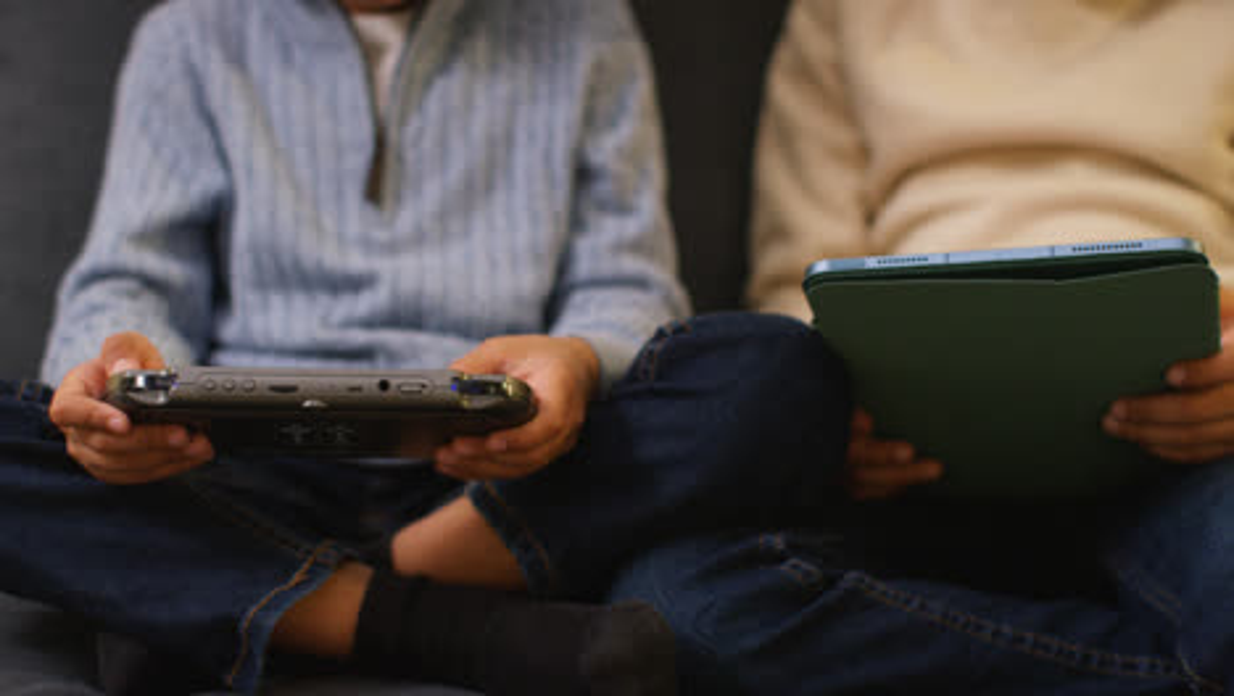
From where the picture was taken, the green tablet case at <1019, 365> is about 24.6 inches away.
